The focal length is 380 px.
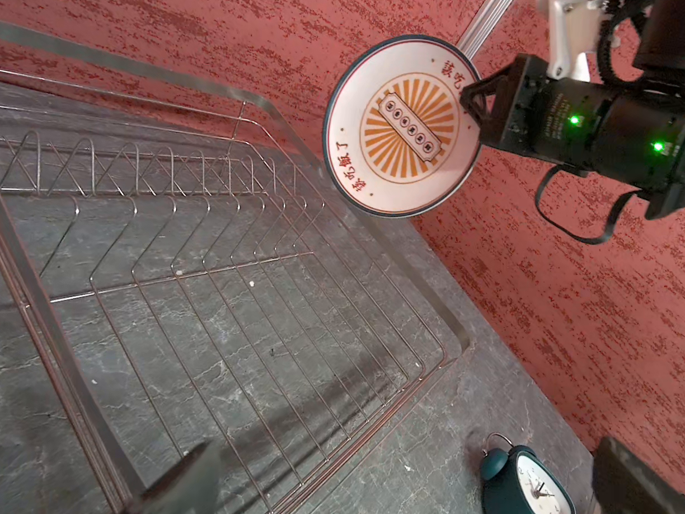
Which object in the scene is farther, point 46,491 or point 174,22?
point 174,22

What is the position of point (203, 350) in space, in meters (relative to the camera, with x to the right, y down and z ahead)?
(-0.118, 0.076, 0.362)

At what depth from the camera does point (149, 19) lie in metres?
0.499

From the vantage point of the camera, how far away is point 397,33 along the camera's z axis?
2.243 feet

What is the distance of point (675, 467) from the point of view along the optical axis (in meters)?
0.557

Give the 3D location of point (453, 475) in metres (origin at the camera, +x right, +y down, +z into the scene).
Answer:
(0.124, 0.225, 0.408)

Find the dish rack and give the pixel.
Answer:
(107,61)

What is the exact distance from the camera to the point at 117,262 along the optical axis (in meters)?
0.379

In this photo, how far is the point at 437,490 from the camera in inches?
15.06

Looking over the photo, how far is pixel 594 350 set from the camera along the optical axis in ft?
2.092

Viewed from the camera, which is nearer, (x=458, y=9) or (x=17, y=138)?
(x=17, y=138)

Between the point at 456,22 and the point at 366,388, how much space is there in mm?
699

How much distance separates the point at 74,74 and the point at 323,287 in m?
0.385

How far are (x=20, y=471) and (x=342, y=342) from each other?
276mm

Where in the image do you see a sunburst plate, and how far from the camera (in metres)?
(400,125), 0.396 metres

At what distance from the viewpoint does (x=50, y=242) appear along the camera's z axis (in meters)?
0.361

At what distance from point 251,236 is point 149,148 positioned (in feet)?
0.531

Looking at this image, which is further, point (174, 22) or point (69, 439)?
point (174, 22)

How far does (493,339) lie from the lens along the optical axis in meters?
0.672
